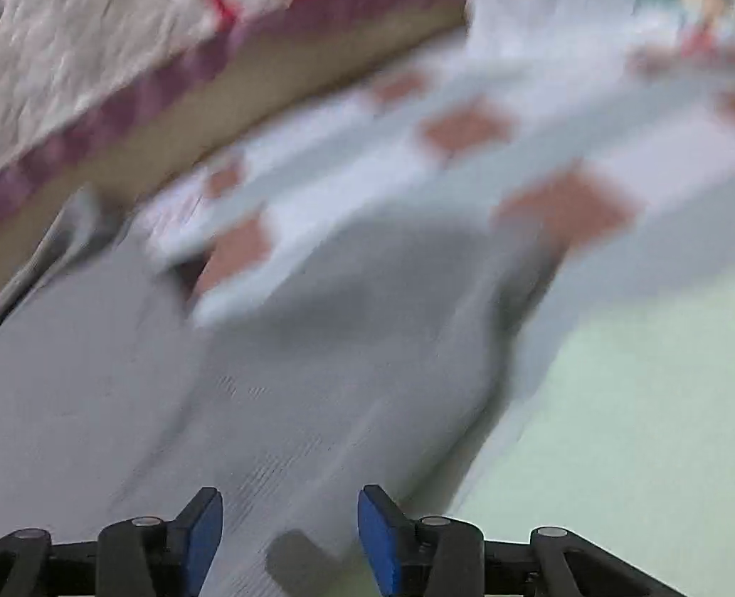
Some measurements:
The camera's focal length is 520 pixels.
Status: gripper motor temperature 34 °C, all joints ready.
How far are the grey garment at 166,414 and the surface at 712,309 from each other? Give it in metres. Reply in plain English. About 0.289 m.
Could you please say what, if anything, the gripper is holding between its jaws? Nothing; the jaws are open
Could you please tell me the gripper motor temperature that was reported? 34 °C
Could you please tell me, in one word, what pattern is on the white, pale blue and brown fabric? Checked
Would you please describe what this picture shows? A gripper with two blue-padded jaws is over a piece of grey cloth, with a pale green surface and a patterned white, pale blue and brown fabric nearby.
